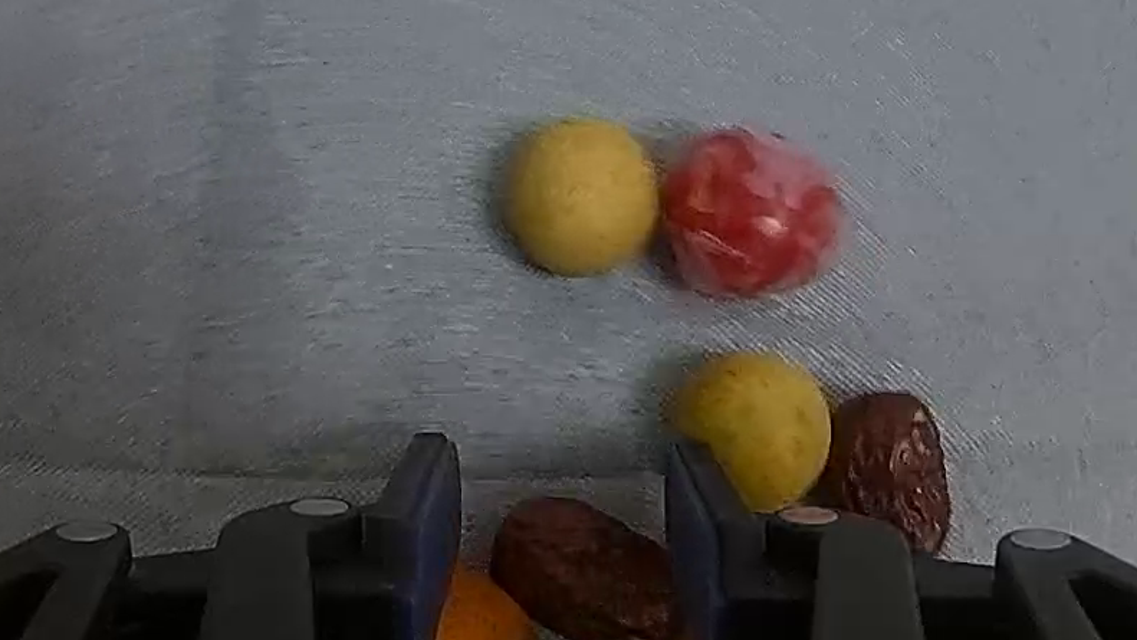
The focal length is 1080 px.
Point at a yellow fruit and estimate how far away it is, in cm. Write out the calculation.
Location: (752, 426)
Edges: (703, 360), (816, 481)
Size in the image = sqrt((816 - 703)^2 + (481 - 360)^2) = 166 px
True size ≈ 2.8 cm
Distance from the camera = focal length * true size / size in the image = 1080 * 2.8 / 166 = 18.2 cm
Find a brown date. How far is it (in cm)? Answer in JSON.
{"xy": [587, 577], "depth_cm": 15.6}
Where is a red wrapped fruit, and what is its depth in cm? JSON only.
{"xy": [752, 232], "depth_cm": 18.2}
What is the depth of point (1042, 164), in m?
0.219
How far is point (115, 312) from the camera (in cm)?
18.2
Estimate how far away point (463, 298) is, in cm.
19.2
